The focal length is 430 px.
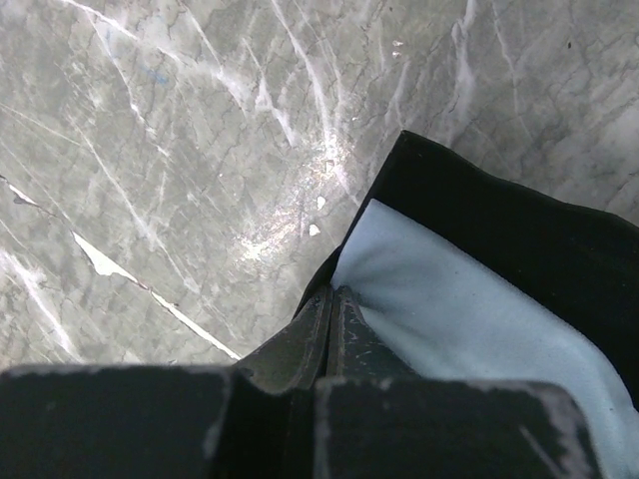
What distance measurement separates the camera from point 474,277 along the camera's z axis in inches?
5.68

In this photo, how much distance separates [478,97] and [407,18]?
3.1cm

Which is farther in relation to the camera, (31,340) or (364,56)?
(31,340)

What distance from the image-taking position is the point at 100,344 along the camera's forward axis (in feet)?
0.658

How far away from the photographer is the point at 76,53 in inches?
5.88

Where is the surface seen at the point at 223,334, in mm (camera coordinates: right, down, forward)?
(-40, 40, 182)

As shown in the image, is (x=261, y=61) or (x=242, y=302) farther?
(x=242, y=302)

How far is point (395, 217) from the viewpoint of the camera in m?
0.145

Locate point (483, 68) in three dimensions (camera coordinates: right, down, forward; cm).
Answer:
(4.8, -5.0, 12.2)

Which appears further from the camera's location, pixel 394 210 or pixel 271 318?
pixel 271 318

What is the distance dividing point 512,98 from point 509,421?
11.6 cm

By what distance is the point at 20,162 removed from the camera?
17.2 centimetres

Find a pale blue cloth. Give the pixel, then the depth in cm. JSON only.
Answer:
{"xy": [460, 308], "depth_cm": 14.8}

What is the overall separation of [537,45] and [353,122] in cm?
5.7

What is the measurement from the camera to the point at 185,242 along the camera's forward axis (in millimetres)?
169

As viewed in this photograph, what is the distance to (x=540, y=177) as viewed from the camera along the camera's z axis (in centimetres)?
13.0

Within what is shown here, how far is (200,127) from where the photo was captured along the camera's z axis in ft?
0.490
